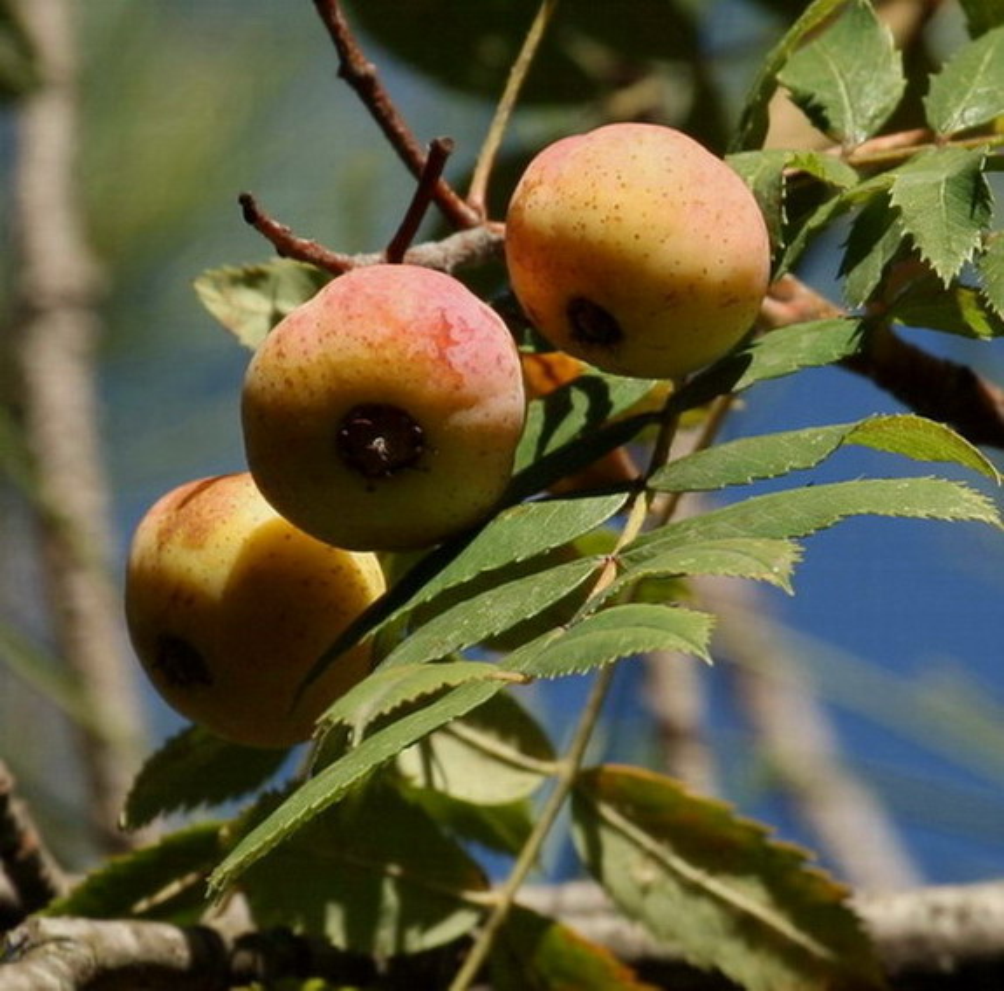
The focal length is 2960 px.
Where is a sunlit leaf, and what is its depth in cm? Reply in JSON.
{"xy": [814, 452], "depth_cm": 29.4}
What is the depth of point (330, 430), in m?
0.298
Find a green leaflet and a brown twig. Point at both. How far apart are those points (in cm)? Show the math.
Green leaflet: at (821, 510), depth: about 28.3 cm
Brown twig: at (419, 199), depth: about 31.1 cm
Difference in the image plane: about 5.1 cm
Depth difference = 31.1 - 28.3 = 2.8 cm
Straight-line distance = sqrt(difference in the image plane^2 + depth difference^2) = sqrt(5.1^2 + 2.8^2) = 5.8 cm
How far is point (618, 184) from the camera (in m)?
0.303
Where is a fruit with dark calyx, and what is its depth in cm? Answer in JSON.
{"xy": [386, 409], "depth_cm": 29.8}
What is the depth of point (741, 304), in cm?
30.7
